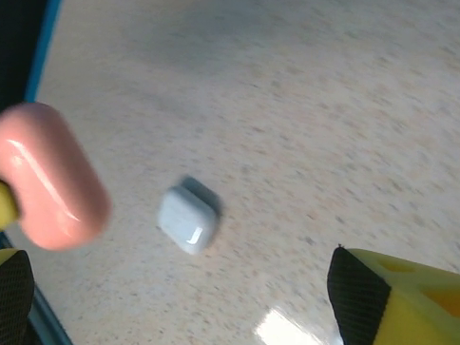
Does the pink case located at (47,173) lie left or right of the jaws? Left
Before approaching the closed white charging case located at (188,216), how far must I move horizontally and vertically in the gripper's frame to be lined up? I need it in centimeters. 0.9 cm to the right; 12.9 cm down
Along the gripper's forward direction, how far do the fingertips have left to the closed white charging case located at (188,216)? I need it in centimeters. 17.7 cm
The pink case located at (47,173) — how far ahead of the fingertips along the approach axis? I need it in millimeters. 44 mm
